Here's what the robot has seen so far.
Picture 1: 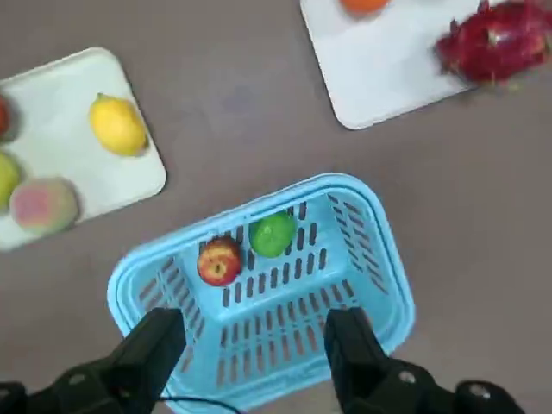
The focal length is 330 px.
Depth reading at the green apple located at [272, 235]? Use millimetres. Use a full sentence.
The range from the camera to the green apple located at [272, 235] is 472 mm.
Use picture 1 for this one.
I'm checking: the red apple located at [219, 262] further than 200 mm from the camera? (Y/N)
Y
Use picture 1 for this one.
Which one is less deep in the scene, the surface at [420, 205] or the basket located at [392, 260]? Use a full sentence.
In the depth comparison of the surface at [420, 205] and the basket located at [392, 260], the closer one is the basket located at [392, 260].
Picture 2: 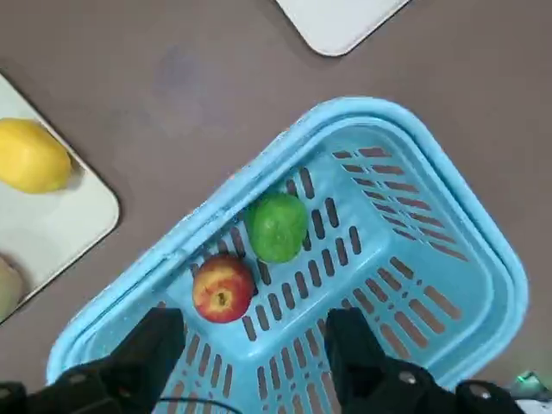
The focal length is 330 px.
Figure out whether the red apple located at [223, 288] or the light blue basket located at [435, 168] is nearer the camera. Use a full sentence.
Between the light blue basket located at [435, 168] and the red apple located at [223, 288], the one more in the foreground is the light blue basket.
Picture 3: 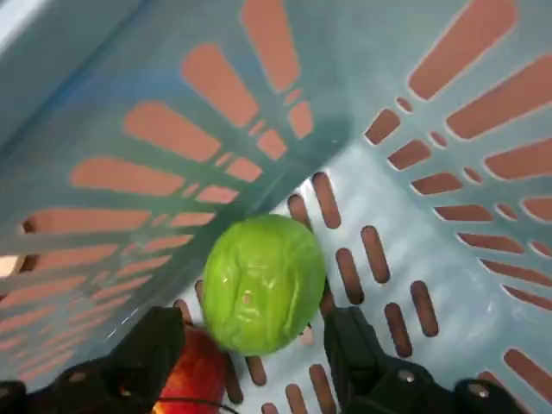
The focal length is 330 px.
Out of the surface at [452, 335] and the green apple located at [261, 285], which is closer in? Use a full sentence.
Of the green apple located at [261, 285] and the surface at [452, 335], the one nearer the lens is the green apple located at [261, 285].
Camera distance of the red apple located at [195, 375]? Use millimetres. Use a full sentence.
The z-distance from the camera to the red apple located at [195, 375] is 184 mm.
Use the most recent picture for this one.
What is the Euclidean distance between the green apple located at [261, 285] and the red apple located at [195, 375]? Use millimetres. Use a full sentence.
The direct distance between the green apple located at [261, 285] and the red apple located at [195, 375] works out to 74 mm.
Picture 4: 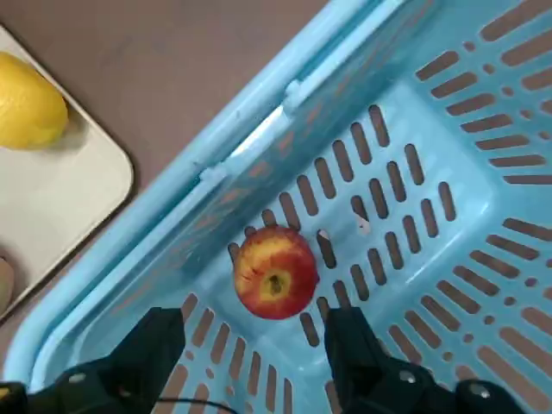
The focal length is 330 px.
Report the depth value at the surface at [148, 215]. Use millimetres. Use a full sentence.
The z-distance from the camera to the surface at [148, 215] is 119 mm.
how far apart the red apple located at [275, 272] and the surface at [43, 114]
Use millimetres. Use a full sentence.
The estimated distance from the surface at [43, 114] to the red apple located at [275, 272] is 205 mm.
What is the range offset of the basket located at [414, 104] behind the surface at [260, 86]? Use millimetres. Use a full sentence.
The camera's distance to the basket located at [414, 104] is greater than its distance to the surface at [260, 86] by 173 mm.
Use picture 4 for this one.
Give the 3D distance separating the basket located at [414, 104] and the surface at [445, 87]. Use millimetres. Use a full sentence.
The real-world distance between the basket located at [414, 104] and the surface at [445, 87] is approximately 38 mm.
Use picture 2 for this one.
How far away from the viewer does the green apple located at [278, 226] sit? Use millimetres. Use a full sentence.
From where the picture was taken, the green apple located at [278, 226] is about 332 mm away.
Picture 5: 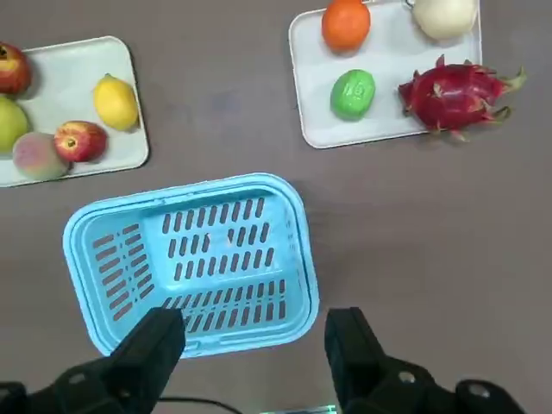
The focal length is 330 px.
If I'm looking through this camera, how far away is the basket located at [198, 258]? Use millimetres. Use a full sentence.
The basket located at [198, 258] sits 622 mm from the camera.
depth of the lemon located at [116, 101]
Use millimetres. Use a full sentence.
The camera depth at the lemon located at [116, 101] is 520 mm.
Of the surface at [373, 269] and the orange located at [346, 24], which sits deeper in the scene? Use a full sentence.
Depth comparison of the surface at [373, 269] and the orange located at [346, 24]: the farther is the surface at [373, 269].
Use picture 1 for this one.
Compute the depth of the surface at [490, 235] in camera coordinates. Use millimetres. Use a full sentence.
The surface at [490, 235] has a depth from the camera of 569 mm.
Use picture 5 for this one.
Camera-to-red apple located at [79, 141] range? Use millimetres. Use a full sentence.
The distance from the camera to the red apple located at [79, 141] is 537 mm.
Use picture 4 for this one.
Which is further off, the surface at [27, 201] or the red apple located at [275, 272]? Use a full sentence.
As for the surface at [27, 201] and the red apple located at [275, 272], the farther away is the surface at [27, 201].
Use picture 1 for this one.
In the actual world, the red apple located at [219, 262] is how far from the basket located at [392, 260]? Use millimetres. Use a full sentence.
In the real scene, the red apple located at [219, 262] and the basket located at [392, 260] are separated by 243 mm, point to point.
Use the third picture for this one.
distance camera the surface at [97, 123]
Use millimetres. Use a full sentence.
From where the picture was taken, the surface at [97, 123] is about 73 mm away.
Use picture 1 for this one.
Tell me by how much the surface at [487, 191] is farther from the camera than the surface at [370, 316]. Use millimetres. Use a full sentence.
Depth-wise, the surface at [487, 191] exceeds the surface at [370, 316] by 106 mm.
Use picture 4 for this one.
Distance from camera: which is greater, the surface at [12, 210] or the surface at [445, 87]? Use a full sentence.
Of the surface at [12, 210] and the surface at [445, 87], the one farther from the camera is the surface at [12, 210].
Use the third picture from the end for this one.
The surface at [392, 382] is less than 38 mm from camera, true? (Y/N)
N
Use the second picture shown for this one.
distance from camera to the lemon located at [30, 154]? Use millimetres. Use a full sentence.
From the look of it, the lemon located at [30, 154] is 311 mm from the camera.
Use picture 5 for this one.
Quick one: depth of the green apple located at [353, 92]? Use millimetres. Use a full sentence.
The camera depth at the green apple located at [353, 92] is 497 mm.
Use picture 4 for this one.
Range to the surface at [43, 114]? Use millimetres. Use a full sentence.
The distance from the camera to the surface at [43, 114] comes out to 240 mm.
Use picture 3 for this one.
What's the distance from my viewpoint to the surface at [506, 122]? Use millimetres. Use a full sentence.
From where the picture was taken, the surface at [506, 122] is about 95 mm away.
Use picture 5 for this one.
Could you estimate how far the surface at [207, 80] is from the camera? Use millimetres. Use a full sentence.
The surface at [207, 80] sits 567 mm from the camera.
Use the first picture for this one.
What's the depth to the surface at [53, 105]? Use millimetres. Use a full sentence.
The surface at [53, 105] appears at a camera distance of 479 mm.
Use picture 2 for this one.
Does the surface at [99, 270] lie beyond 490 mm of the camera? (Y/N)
N
